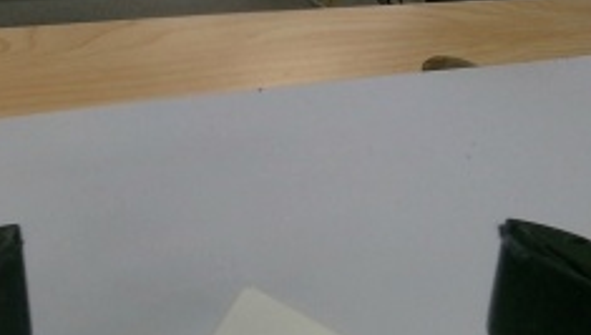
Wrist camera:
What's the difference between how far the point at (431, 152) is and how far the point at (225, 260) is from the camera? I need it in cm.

7.2 centimetres

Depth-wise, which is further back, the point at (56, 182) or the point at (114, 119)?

The point at (114, 119)

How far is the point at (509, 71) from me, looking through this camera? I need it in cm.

32.7 centimetres

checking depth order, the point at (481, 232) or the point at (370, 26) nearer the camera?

The point at (481, 232)

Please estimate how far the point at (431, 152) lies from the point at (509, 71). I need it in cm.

9.9 centimetres

